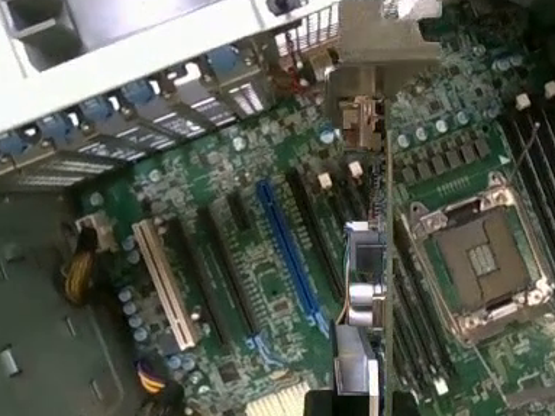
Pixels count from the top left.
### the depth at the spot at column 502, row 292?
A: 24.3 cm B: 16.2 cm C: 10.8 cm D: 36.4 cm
D

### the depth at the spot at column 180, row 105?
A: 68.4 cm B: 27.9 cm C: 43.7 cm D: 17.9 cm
B

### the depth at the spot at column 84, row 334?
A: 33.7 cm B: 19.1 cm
A

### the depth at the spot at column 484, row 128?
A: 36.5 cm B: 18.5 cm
A

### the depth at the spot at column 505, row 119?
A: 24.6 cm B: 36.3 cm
B

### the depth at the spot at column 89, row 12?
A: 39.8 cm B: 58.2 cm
A

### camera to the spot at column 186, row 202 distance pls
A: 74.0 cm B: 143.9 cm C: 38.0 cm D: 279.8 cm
C

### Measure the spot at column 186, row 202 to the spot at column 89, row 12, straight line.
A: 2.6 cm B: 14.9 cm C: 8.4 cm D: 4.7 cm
B

